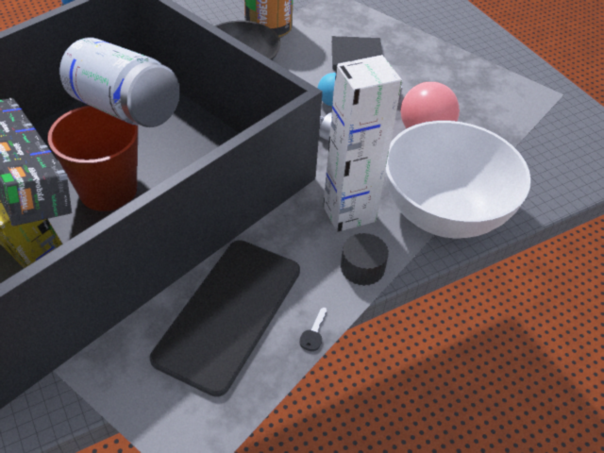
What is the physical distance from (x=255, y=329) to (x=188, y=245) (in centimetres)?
10.1

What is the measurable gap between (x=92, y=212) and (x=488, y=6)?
216.6cm

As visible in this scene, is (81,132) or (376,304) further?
(81,132)

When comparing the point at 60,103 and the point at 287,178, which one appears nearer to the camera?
the point at 287,178

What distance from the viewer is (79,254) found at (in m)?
0.518

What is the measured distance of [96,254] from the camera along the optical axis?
0.533 metres

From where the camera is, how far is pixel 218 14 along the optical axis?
0.955 meters

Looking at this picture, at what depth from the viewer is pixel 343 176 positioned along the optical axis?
24.92 inches

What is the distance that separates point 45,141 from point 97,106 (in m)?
0.159

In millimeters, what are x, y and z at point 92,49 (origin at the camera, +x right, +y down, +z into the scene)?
(-199, -168, 636)

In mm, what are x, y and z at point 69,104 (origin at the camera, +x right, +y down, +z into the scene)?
(-279, -146, 802)

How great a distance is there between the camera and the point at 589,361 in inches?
58.90

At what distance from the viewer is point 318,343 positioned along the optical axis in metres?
0.598

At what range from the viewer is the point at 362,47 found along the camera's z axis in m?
0.899

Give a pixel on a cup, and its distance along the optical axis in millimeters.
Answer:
[96,142], 704 millimeters

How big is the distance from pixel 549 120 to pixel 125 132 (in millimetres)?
508

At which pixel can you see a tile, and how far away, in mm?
(354, 49), 895 mm

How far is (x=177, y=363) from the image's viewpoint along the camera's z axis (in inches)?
22.62

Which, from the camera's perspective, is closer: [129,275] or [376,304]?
[129,275]
